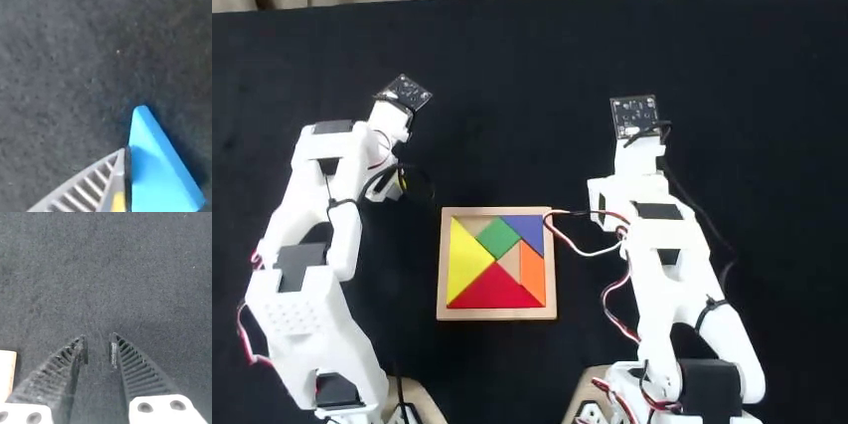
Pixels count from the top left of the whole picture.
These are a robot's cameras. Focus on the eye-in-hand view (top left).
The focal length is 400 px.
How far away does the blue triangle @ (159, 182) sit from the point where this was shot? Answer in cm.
11.1 cm

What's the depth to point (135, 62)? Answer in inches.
4.2 in

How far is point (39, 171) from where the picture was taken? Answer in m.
0.128 m

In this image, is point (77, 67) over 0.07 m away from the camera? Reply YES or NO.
YES

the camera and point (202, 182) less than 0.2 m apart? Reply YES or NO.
YES

